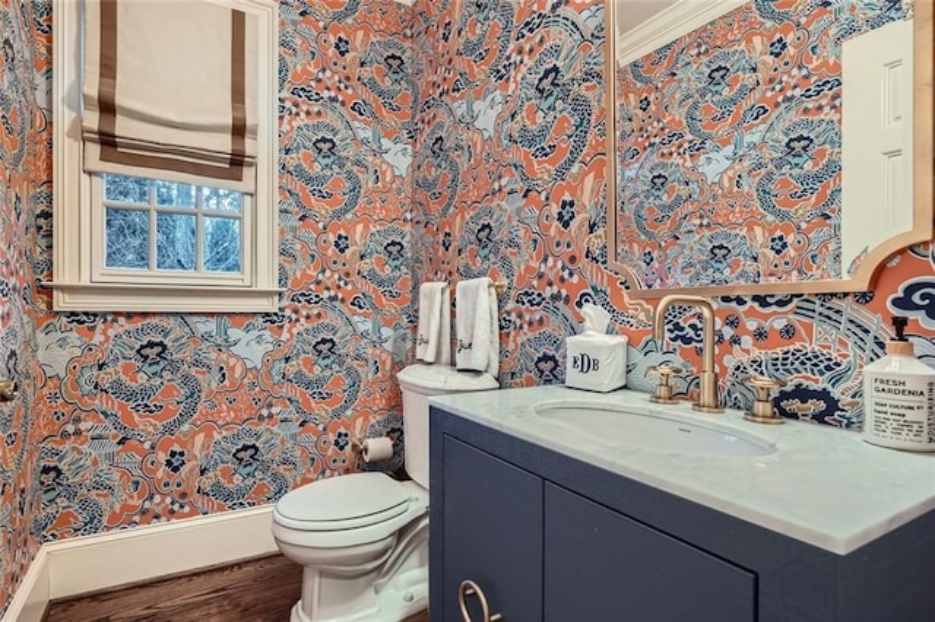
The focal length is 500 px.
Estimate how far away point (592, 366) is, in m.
1.303
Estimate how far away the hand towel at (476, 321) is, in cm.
175.7
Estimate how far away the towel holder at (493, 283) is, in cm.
177.0
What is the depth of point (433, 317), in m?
1.994
